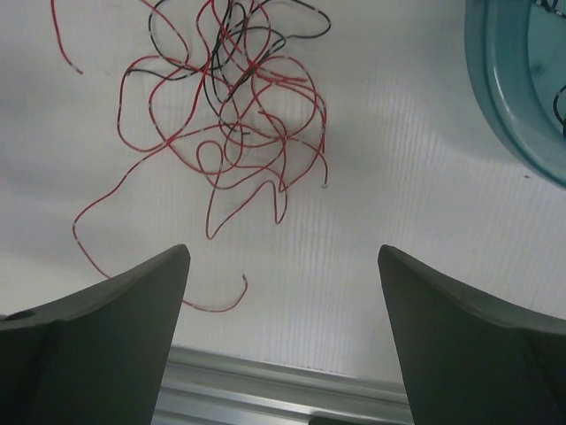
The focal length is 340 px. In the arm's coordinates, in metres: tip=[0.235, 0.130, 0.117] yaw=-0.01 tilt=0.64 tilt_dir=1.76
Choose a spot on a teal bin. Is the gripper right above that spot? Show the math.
Teal bin: at (514, 88)
Spot straight below the gripper: (305, 200)
Gap right in the picture ≈ 0.092 m
Gap up in the picture ≈ 0.068 m
Picture right, in the arm's axes = (cos(yaw), sin(yaw)) = (cos(-0.01), sin(-0.01)) = (1.000, -0.010)
Picture up, in the arm's axes = (-sin(yaw), cos(yaw)) = (0.010, 1.000)
Move = gap right × picture right + gap up × picture up = 0.092 × (1.000, -0.010) + 0.068 × (0.010, 1.000) = (0.093, 0.067) m
Goal = tip + move = (0.235, 0.130) + (0.093, 0.067) = (0.328, 0.197) m
Distance to move = √(0.093² + 0.067²) = 0.115 m
Lined up (within 0.02 m)? 0.115 ≥ 0.02, so no
